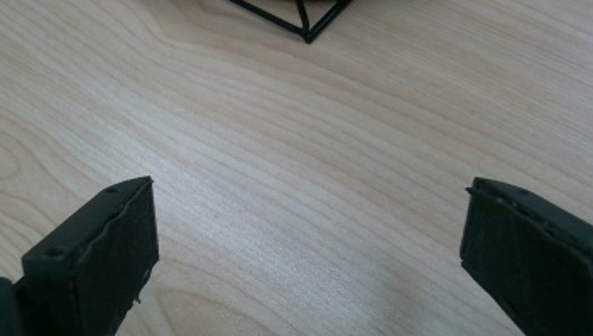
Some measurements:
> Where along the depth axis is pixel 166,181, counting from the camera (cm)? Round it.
14 centimetres.
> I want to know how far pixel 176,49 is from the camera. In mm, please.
178 millimetres.
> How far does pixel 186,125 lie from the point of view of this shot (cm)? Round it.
16 centimetres.
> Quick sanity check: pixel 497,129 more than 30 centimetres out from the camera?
No.
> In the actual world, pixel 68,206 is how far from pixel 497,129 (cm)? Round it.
18 centimetres.
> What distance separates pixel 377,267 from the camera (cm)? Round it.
13 centimetres.
